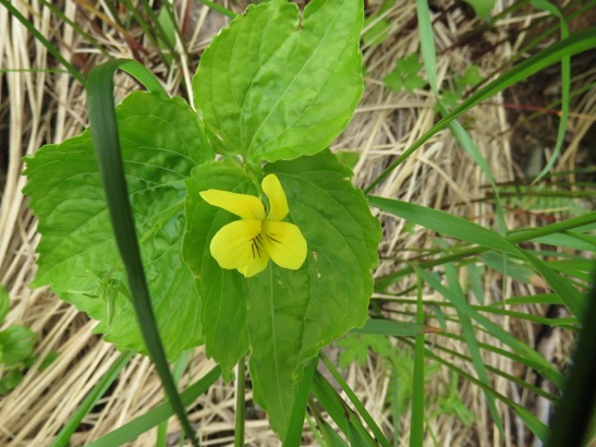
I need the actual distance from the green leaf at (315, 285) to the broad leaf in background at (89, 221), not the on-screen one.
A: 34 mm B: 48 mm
B

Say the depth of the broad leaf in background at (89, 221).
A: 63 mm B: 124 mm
B

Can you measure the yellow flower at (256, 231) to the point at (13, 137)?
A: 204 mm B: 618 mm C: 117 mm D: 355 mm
C

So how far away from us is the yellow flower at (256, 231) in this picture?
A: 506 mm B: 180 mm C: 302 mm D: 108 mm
D

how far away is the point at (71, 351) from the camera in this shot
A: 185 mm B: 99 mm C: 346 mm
A

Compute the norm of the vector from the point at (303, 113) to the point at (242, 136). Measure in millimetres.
16 mm.

